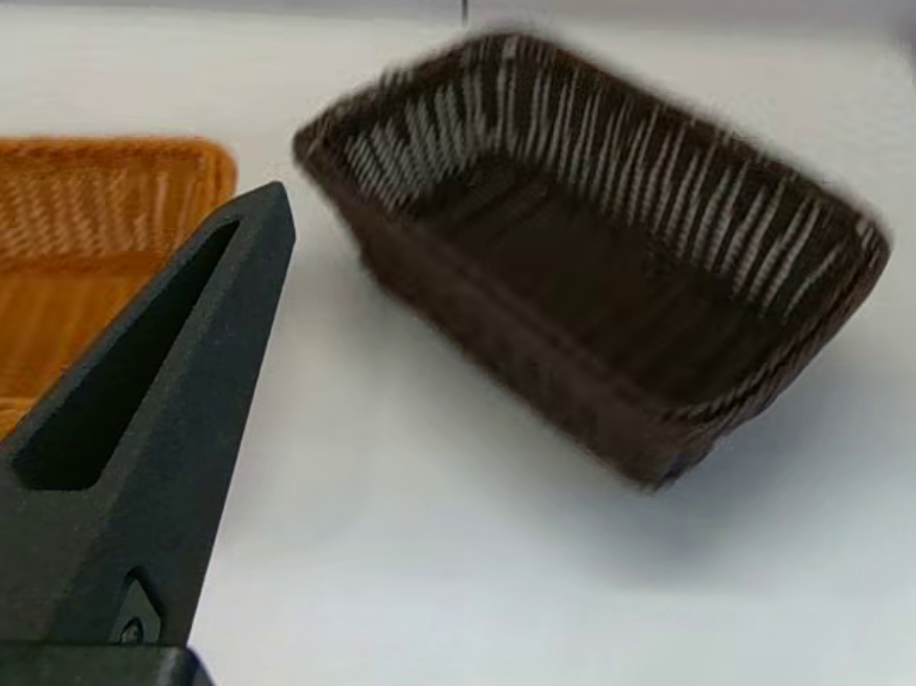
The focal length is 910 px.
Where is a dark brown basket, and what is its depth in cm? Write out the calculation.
Position in the image: (630, 262)
Endpoints: (469, 355), (670, 105)
Size in the image = sqrt((670 - 469)^2 + (355 - 105)^2) = 321 px
Actual size: about 18.5 cm
Depth = focal length * actual size / size in the image = 910 * 18.5 / 321 = 52.4 cm
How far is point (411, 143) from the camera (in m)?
0.558
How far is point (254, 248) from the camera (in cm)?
11.0
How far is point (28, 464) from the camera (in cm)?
8.0
